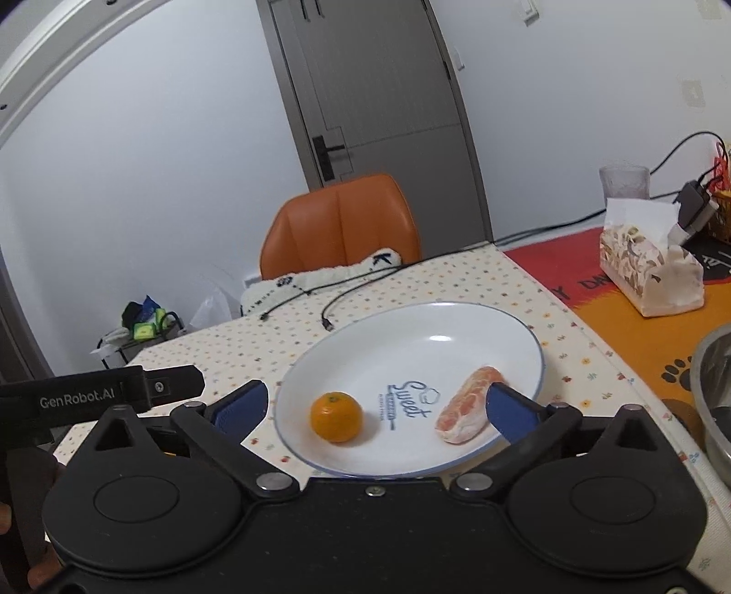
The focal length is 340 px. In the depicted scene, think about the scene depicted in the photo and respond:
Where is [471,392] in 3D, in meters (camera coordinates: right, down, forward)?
(0.064, 0.061, 0.219)

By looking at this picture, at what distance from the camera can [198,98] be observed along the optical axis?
1378 mm

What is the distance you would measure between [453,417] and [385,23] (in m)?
1.874

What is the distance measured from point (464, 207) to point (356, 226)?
1.018 m

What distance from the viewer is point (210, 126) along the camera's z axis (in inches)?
57.10

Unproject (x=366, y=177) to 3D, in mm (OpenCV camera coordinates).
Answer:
(-26, -344, 902)

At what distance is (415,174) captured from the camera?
1645 mm

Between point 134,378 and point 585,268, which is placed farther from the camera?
point 585,268

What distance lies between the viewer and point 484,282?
0.440 meters

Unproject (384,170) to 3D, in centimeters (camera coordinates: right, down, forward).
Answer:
(4.4, -65.8, 162.5)

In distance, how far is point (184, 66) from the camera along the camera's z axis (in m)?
1.288

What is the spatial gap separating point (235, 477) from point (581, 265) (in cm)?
47.4

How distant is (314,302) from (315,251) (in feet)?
1.437

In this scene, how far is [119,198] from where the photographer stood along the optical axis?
1.508 metres

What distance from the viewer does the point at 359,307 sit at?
18.76 inches

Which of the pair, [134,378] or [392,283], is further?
[392,283]

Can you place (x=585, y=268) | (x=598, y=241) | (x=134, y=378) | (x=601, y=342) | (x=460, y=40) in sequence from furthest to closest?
1. (x=460, y=40)
2. (x=598, y=241)
3. (x=585, y=268)
4. (x=601, y=342)
5. (x=134, y=378)

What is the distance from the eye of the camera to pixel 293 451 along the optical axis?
194 millimetres

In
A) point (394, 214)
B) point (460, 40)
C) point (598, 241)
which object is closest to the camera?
point (598, 241)

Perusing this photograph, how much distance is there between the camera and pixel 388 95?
1480 mm

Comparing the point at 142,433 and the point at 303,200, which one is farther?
the point at 303,200

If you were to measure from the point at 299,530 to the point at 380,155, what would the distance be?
5.680ft

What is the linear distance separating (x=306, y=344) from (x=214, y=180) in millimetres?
1538
